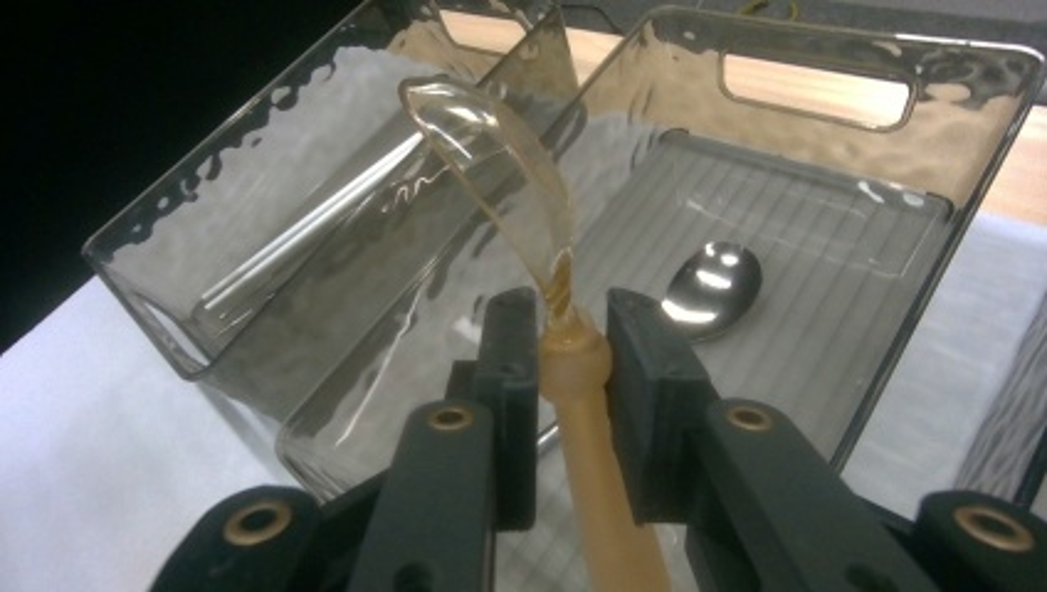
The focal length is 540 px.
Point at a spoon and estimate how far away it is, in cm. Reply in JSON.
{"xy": [714, 287], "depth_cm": 22.7}
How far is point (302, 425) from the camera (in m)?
0.192
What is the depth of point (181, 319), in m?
0.326
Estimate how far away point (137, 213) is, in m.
0.305
